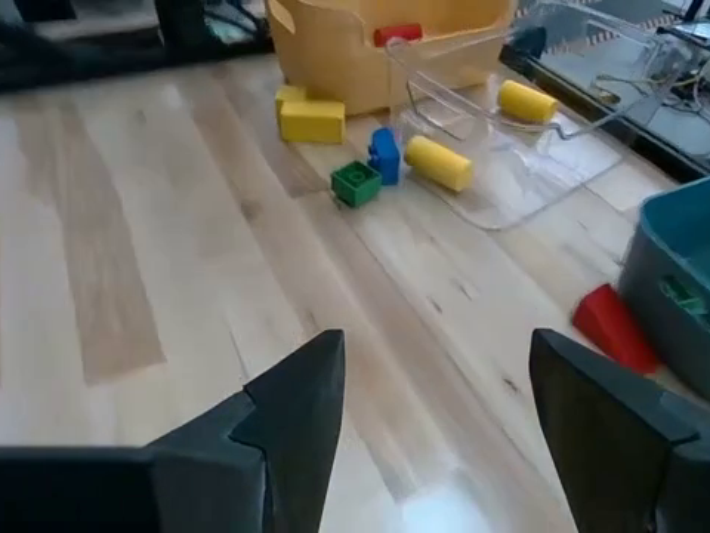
Question: Estimate how far from the lens pixel x=221, y=419 is.
Answer: Looks like 0.069 m.

Question: What's the range from the camera to pixel x=630, y=148?
Answer: 0.495 m.

Question: Find out if pixel x=463, y=409 is farther than 0.18 m from the camera
Answer: Yep

Question: Which of these two is further from the camera: pixel x=358, y=422, pixel x=697, y=424?
Answer: Farther: pixel x=358, y=422

Question: How much larger is the depth of pixel x=258, y=279 than that of pixel x=679, y=348?
Answer: About 0.072 m further away.

Question: Pixel x=221, y=419 to pixel x=630, y=148, how far?
Answer: ~0.551 m

Question: Please give distance of pixel x=463, y=409 from pixel x=697, y=424.
Answer: The distance is about 0.247 m.

Question: How much distance lies between pixel x=358, y=422 and pixel x=679, y=348, point to point?
Answer: Roughly 0.212 m.

